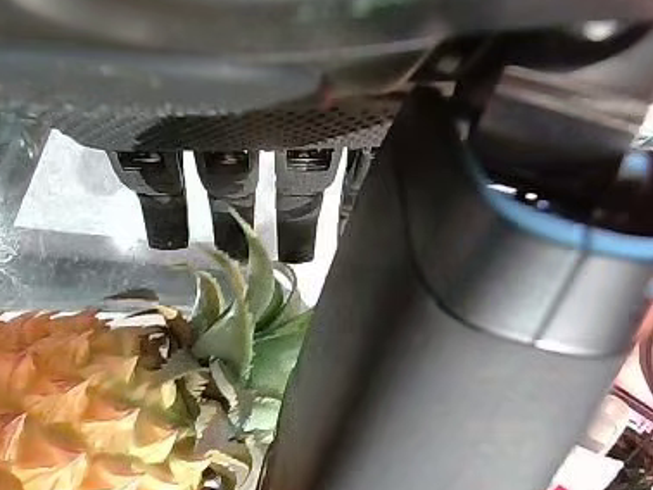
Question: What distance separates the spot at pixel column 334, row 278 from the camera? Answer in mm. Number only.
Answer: 67

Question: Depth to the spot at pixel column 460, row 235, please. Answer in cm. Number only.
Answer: 5.2

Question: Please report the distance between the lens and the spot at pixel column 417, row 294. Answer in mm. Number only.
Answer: 54

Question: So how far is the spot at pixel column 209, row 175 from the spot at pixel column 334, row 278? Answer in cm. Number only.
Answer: 8.4

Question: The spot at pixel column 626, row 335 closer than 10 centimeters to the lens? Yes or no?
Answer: Yes.

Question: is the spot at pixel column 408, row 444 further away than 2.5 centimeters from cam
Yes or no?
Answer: Yes.

